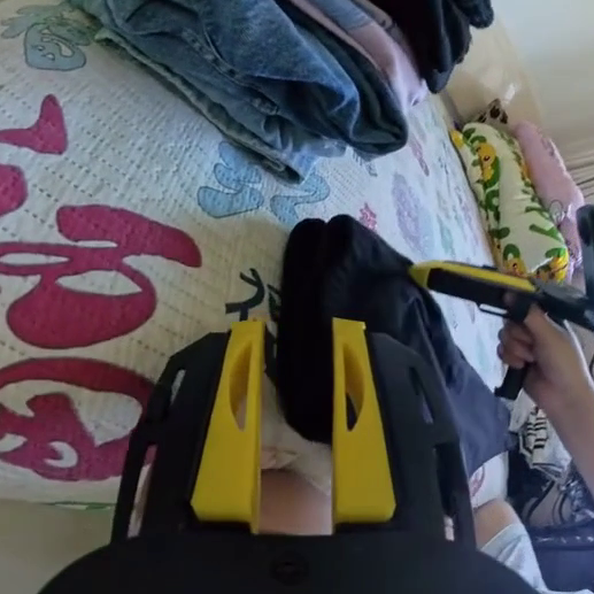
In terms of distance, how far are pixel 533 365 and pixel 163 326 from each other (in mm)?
312

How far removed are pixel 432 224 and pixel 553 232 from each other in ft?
3.162

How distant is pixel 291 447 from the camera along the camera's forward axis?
19.0 cm

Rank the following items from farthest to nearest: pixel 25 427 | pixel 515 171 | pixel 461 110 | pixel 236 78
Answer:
1. pixel 461 110
2. pixel 515 171
3. pixel 236 78
4. pixel 25 427

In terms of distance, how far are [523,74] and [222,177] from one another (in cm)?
224.1

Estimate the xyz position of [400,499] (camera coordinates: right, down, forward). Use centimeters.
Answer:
(2.3, 4.4, 5.9)

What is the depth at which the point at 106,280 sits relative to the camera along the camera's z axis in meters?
0.125

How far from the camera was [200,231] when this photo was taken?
188 mm

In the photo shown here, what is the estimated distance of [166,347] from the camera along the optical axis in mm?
142

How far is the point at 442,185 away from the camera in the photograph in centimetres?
74.3

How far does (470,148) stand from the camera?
1.242 metres

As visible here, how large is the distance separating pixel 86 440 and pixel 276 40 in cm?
19.6

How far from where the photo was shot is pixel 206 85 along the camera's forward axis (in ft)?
0.627

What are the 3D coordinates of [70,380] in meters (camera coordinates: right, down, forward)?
(-0.088, 0.031, 0.104)

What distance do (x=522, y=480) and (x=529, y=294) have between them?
841mm

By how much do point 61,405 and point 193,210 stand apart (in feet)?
0.431

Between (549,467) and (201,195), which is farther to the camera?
(549,467)

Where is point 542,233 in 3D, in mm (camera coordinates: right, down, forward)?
(1000, -270, 1079)

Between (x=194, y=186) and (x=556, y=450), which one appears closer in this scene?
(x=194, y=186)

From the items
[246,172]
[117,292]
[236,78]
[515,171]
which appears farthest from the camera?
[515,171]

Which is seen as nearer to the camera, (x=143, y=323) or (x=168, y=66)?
(x=143, y=323)

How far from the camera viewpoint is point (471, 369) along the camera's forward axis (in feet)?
1.562

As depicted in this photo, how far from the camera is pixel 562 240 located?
1069 millimetres
